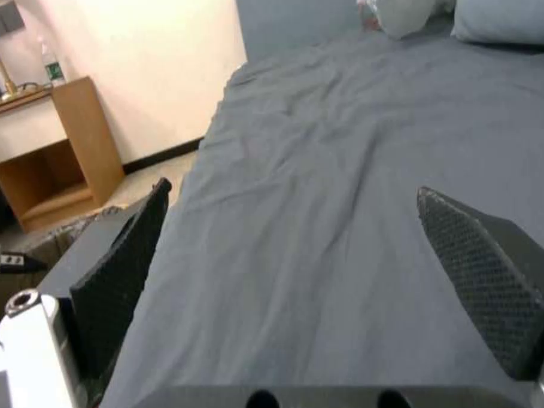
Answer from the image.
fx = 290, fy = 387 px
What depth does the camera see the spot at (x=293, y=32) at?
It's about 1.247 m away.
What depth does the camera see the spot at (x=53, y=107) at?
It's about 1.171 m away.
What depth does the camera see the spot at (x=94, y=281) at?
It's about 0.077 m away.
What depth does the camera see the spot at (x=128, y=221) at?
It's about 0.097 m away.
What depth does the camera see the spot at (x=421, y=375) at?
It's about 0.133 m away.
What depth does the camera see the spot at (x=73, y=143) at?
It's about 1.246 m away.
